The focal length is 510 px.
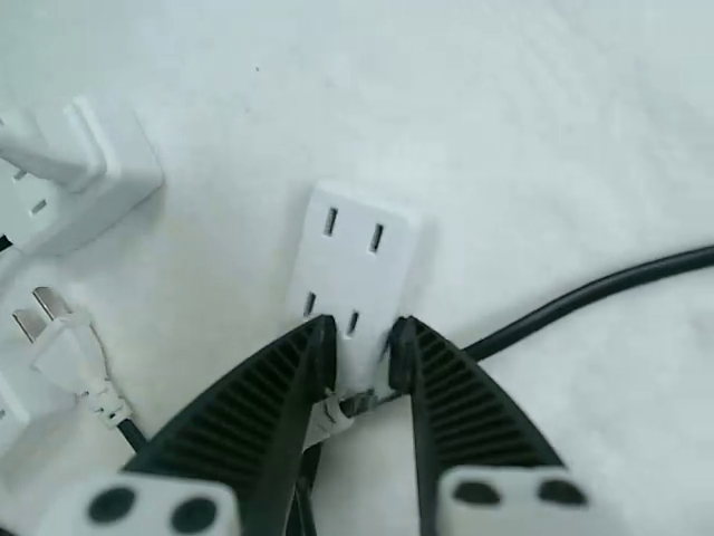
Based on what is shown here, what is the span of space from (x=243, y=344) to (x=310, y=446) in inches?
1.48

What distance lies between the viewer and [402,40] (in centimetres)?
13.6

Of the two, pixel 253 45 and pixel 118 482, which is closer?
pixel 118 482

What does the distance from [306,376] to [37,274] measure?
0.125 meters

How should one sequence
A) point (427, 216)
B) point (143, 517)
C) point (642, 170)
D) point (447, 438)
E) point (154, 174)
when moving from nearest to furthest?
point (143, 517) → point (447, 438) → point (642, 170) → point (427, 216) → point (154, 174)

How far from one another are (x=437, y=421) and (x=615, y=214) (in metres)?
0.068

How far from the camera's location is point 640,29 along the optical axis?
0.115 metres

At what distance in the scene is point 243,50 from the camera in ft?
0.506

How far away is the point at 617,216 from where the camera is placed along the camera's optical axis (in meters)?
0.122

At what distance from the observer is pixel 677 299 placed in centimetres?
11.9

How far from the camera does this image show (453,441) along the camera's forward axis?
8.9cm

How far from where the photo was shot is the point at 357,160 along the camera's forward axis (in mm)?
145

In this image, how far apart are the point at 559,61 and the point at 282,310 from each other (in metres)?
0.100

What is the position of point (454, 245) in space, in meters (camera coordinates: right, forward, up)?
(0.028, 0.137, 0.004)

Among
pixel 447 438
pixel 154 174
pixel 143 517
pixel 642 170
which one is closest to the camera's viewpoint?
pixel 143 517

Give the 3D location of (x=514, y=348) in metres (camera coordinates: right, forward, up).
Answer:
(0.043, 0.135, -0.023)

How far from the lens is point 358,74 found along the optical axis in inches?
5.59

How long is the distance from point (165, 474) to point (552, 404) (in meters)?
0.097

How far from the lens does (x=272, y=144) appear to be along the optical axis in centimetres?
15.3

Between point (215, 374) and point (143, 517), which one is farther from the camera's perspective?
point (215, 374)

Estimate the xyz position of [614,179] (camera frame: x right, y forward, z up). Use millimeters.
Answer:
(62, 121, 19)

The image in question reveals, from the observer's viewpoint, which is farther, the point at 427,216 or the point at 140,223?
the point at 140,223

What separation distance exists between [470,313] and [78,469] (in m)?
0.157
